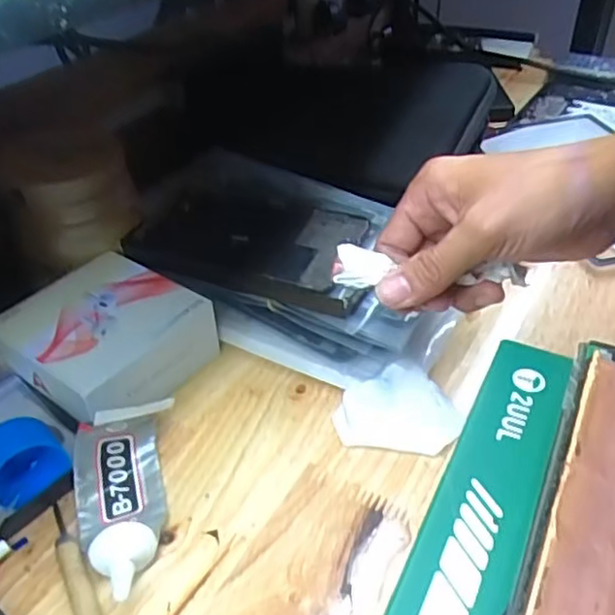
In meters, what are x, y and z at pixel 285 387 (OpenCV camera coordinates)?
(-0.014, 0.050, 0.410)

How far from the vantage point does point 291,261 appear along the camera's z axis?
404 mm

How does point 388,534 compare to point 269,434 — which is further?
point 269,434

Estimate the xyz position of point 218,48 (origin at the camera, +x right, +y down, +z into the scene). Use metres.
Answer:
(-0.078, -0.226, 0.572)

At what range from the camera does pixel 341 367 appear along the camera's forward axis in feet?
1.329

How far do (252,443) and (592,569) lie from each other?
0.231m

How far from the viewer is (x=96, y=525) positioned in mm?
333

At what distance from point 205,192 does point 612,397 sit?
32.8 cm

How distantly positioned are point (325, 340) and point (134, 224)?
0.522 feet

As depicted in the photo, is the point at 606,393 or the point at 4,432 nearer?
the point at 606,393

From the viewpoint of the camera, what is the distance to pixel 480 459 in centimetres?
25.4

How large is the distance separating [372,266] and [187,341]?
13.5cm

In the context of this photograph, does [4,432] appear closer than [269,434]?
Yes

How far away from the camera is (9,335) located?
0.375m

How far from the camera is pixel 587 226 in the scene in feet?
0.986

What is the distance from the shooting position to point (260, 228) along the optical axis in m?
0.426

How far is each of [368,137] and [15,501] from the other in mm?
487

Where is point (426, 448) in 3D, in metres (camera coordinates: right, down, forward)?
(0.067, 0.079, 0.367)

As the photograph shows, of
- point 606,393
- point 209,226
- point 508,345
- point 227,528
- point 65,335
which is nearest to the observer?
point 606,393

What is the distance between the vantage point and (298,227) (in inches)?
16.70

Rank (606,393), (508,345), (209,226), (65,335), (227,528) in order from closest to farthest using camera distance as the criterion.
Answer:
(606,393) → (508,345) → (227,528) → (65,335) → (209,226)

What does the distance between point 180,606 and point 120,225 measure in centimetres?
25.3

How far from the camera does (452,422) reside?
374mm
